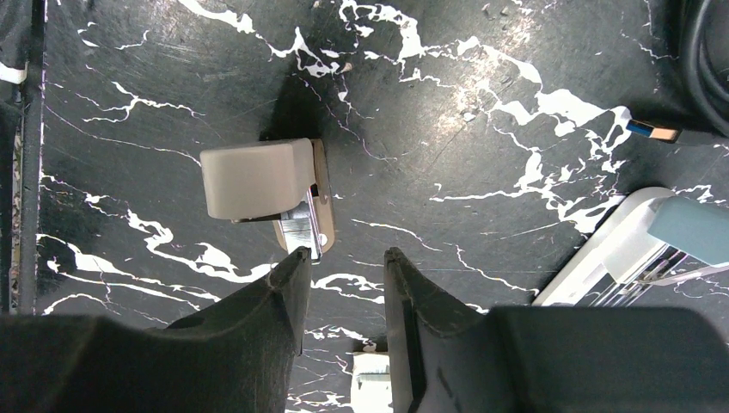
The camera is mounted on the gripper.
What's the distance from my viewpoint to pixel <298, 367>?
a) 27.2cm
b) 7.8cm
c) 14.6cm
a
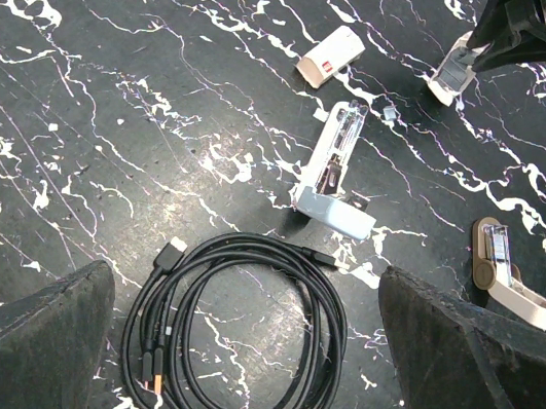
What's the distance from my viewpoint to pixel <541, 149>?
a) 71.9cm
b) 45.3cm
b
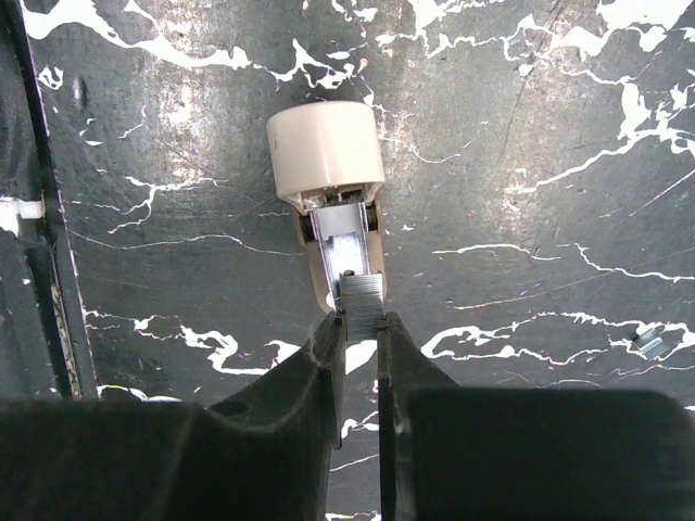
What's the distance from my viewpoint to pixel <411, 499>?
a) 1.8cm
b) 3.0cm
b
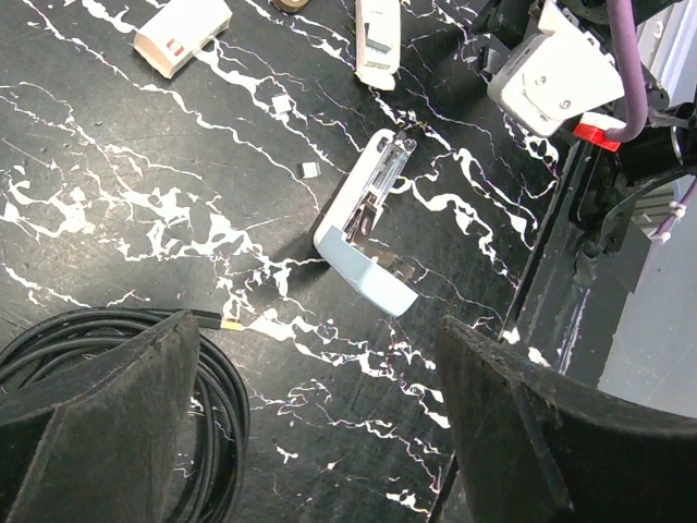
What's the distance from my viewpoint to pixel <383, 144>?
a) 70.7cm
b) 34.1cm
b
